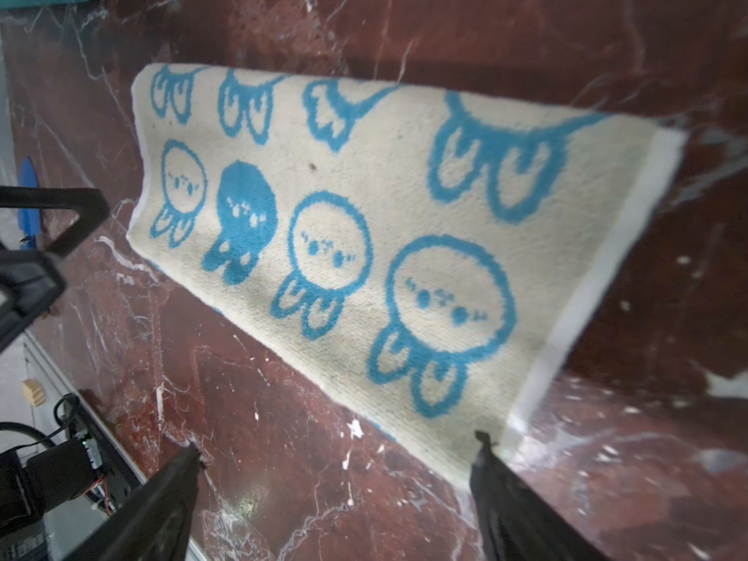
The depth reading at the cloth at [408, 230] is 4.8 inches.
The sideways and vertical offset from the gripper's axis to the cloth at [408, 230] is 1.3 inches right and 1.9 inches up.
